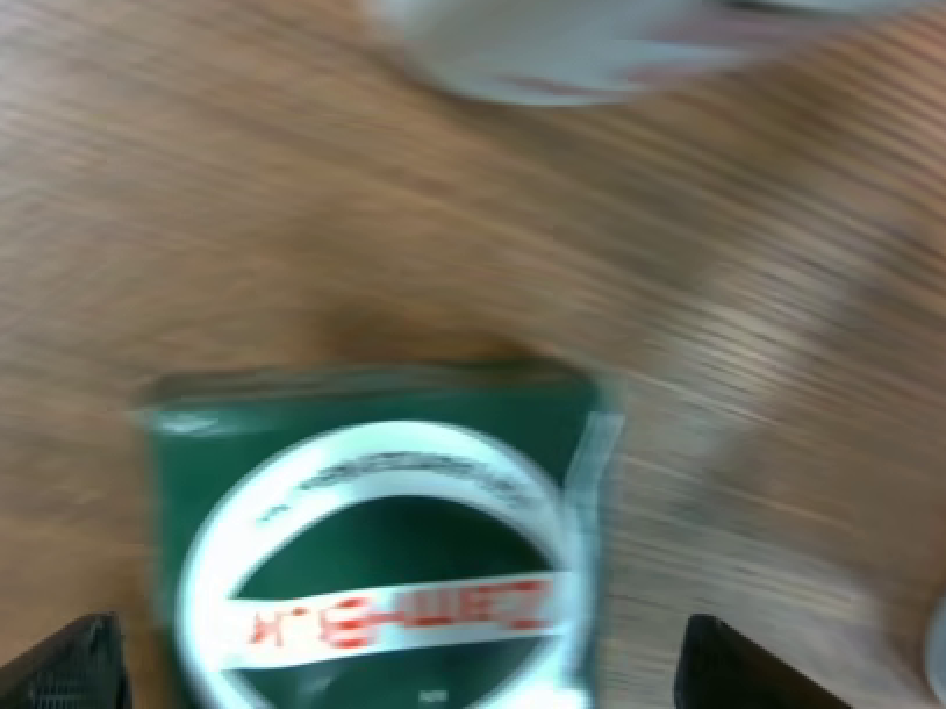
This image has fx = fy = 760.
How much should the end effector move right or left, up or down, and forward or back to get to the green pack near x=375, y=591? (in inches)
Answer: 0.1 inches to the left, then 0.1 inches up, then 0.4 inches forward
